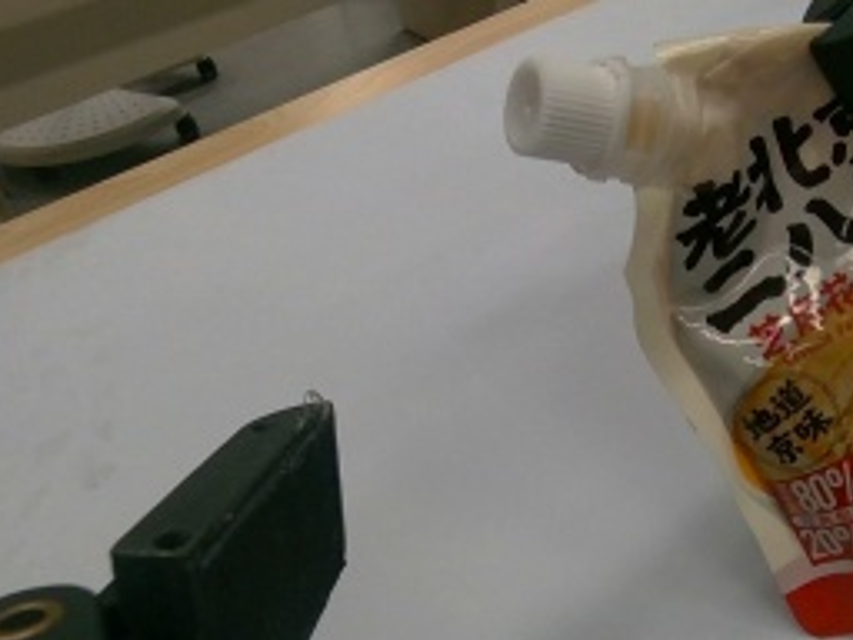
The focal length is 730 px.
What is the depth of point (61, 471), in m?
0.270
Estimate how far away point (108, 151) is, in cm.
164.9
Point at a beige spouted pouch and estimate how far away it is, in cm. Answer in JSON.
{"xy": [814, 275], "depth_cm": 16.2}
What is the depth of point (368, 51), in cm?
197.5
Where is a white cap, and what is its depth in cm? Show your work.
Position in the image: (571, 95)
Opposite edges: (504, 111), (624, 118)
Span in the image = sqrt((624 - 504)^2 + (118 - 111)^2) = 120 px
Physical span ≈ 2.2 cm
Depth = focal length * physical span / span in the image = 730 * 2.2 / 120 = 13.4 cm
